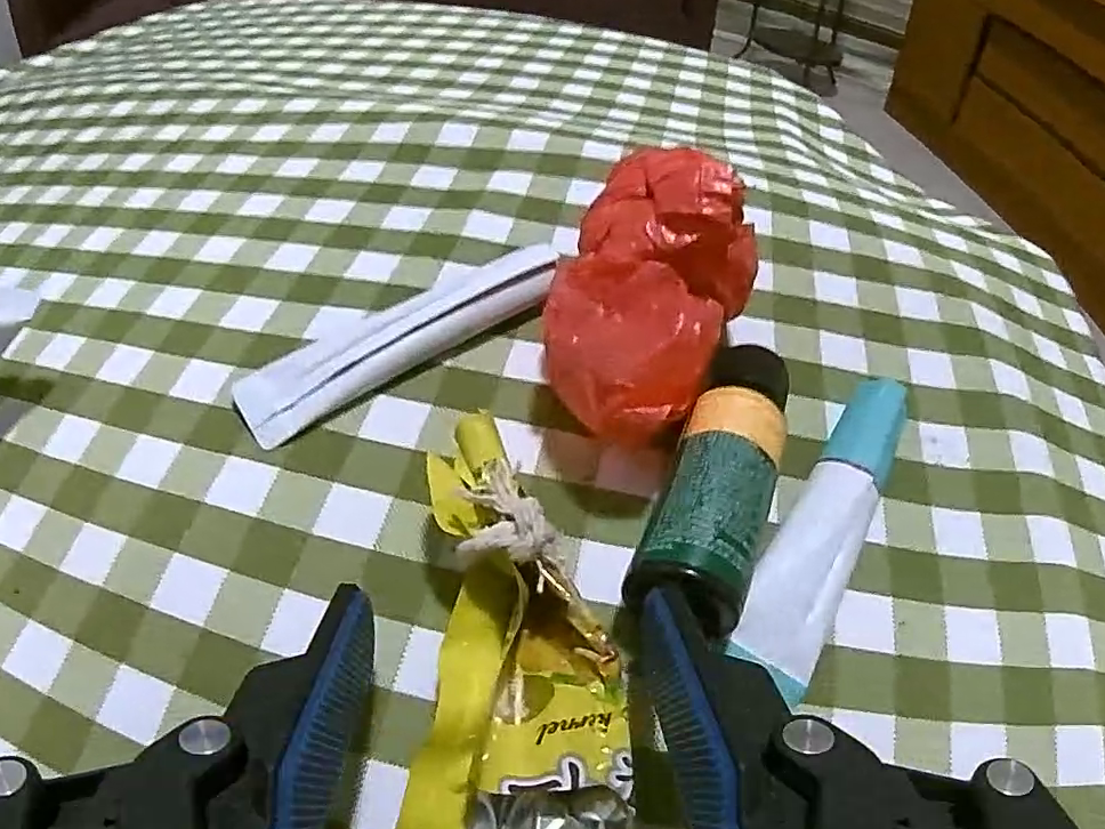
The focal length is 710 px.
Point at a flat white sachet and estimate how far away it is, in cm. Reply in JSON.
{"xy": [394, 354], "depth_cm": 17.4}
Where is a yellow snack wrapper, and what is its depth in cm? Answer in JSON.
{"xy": [509, 698], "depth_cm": 11.4}
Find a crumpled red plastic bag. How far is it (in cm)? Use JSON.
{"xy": [651, 292], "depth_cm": 15.1}
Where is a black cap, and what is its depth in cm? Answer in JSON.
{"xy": [753, 370], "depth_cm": 15.4}
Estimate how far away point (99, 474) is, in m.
0.155
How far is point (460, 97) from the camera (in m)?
0.322
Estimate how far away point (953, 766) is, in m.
0.109
